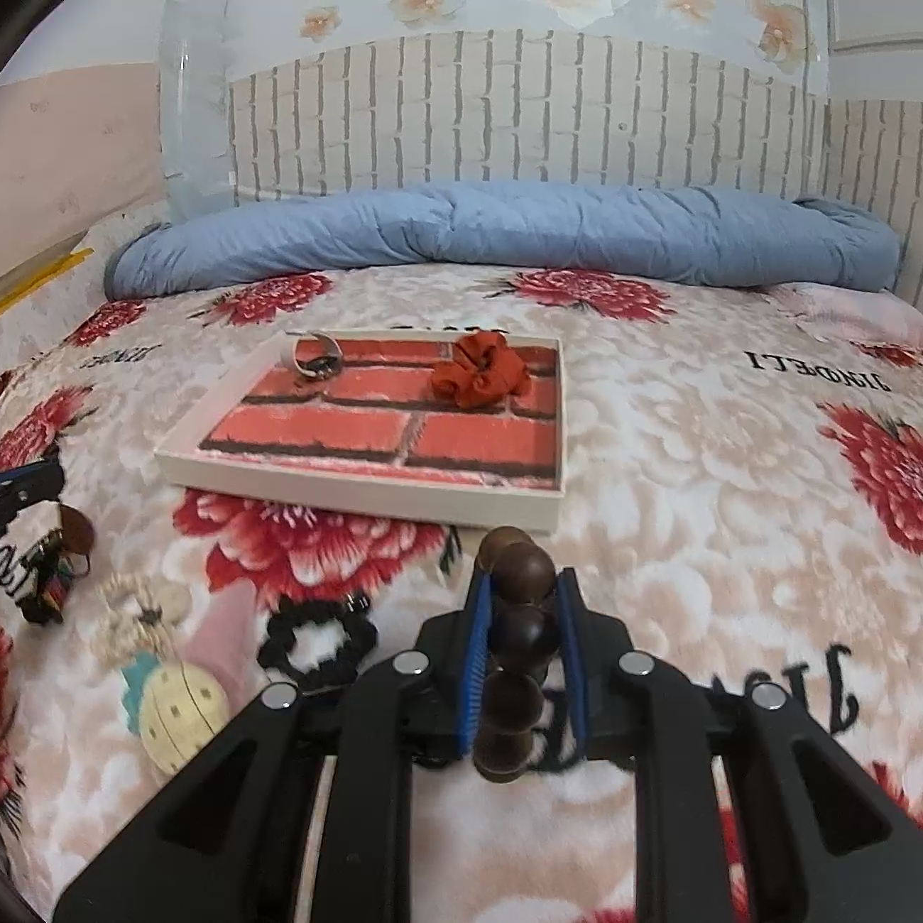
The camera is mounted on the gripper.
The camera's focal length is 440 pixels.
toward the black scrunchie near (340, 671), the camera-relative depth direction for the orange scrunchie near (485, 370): closer
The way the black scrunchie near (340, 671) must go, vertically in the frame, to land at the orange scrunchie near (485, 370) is up.
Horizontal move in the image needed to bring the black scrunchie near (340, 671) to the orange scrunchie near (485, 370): right.
